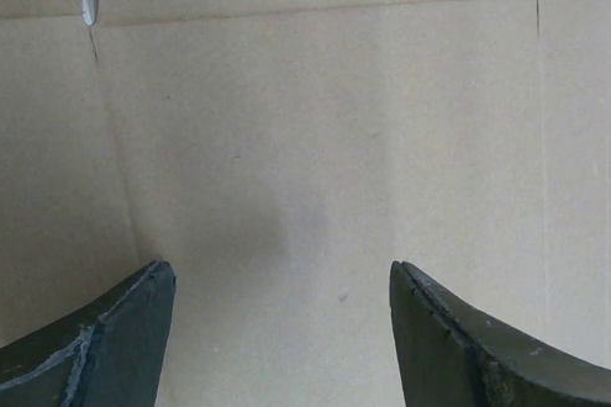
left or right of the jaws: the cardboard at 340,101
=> Right
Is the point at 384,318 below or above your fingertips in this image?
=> Below
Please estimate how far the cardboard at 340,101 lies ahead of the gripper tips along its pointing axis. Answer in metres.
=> 0.060 m
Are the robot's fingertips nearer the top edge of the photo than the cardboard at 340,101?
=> No
